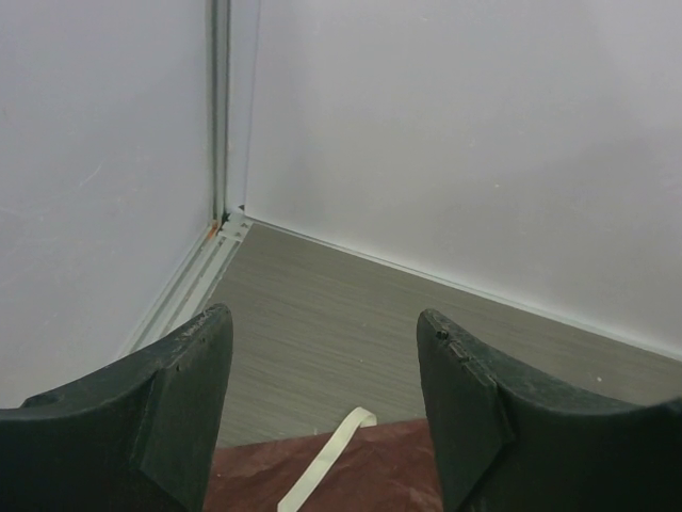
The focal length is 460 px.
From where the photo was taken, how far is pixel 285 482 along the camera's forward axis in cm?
61.6

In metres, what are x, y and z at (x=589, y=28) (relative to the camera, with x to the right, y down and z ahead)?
(0.314, -0.287, 0.583)

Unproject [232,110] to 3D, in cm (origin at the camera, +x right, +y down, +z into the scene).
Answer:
(-18.5, -24.8, 78.1)

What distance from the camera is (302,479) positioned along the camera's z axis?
62.1 centimetres

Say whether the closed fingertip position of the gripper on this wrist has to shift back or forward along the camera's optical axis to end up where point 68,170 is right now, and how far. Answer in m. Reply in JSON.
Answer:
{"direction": "forward", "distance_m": 0.325}

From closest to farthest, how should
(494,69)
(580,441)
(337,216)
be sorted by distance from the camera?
(580,441) < (494,69) < (337,216)

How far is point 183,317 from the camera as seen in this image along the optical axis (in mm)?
760

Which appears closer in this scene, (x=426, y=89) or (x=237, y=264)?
(x=426, y=89)

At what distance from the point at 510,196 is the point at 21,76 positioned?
0.682 metres

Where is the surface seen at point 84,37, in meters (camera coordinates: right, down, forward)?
(-0.247, -0.210, 0.436)

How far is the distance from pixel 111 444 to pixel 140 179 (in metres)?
0.622

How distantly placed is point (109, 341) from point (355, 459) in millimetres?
406

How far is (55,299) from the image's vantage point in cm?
52.3

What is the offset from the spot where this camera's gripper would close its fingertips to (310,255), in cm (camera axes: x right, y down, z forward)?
(-5.4, -2.0, 75.4)

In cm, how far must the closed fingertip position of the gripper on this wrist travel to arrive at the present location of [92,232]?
50.4

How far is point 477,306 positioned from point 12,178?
765mm

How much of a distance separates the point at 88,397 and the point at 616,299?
972 mm

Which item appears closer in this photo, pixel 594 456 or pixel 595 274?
pixel 594 456

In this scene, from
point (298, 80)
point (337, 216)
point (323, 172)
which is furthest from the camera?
point (337, 216)

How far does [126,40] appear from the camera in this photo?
0.498 meters

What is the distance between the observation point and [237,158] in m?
0.854

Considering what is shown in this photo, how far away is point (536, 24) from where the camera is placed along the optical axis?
0.594 metres

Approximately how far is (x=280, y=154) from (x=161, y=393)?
776mm

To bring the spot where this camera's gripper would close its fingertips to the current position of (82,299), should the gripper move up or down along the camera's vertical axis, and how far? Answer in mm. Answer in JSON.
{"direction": "down", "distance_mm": 36}

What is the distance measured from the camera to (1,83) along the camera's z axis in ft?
1.195

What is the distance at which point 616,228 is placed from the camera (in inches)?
30.25

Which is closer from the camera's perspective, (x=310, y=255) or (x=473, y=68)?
(x=473, y=68)
